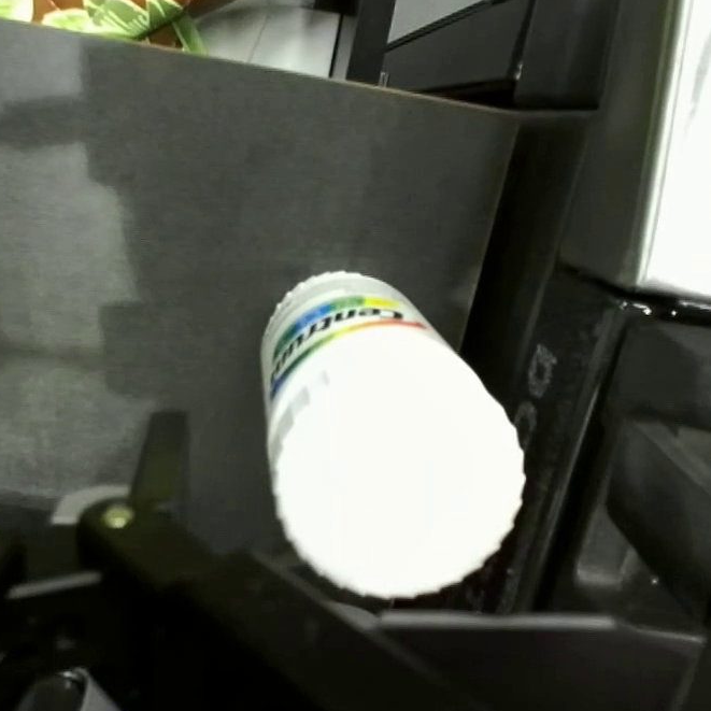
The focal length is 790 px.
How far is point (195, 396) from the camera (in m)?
0.273
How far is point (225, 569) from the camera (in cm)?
9.6
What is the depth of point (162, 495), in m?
0.125
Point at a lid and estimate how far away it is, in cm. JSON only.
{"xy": [397, 484], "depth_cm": 17.0}
